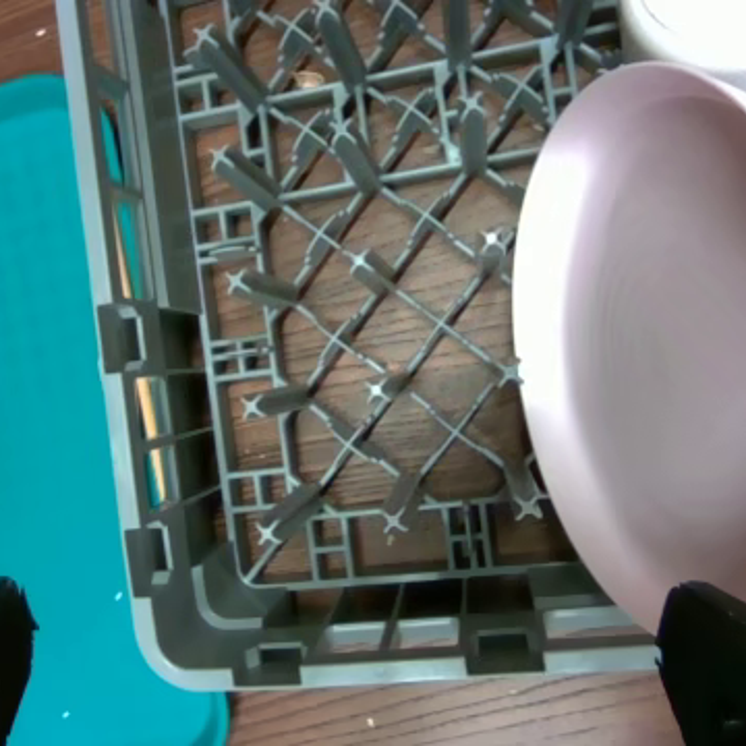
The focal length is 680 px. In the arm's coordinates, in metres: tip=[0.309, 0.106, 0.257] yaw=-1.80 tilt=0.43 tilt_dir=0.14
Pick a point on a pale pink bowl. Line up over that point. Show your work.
Pale pink bowl: pixel (707, 338)
Spot straight below the gripper: (430, 425)
Gap right in the picture ~ 0.095 m
Gap up in the picture ~ 0.043 m
Picture right, in the arm's axes = (cos(yaw), sin(yaw)) = (cos(-1.80), sin(-1.80)) = (-0.227, -0.974)
Picture up, in the arm's axes = (-sin(yaw), cos(yaw)) = (0.974, -0.227)
Move = gap right * picture right + gap up * picture up = 0.095 * (-0.227, -0.974) + 0.043 * (0.974, -0.227) = (0.020, -0.102) m
Target = tip + move = (0.309, 0.106) + (0.020, -0.102) = (0.329, 0.004) m
Distance to move = sqrt(0.020**2 + (-0.102)**2) = 0.104 m
Lined up to begin with (within 0.02 m)? 0.104 >= 0.02, so no
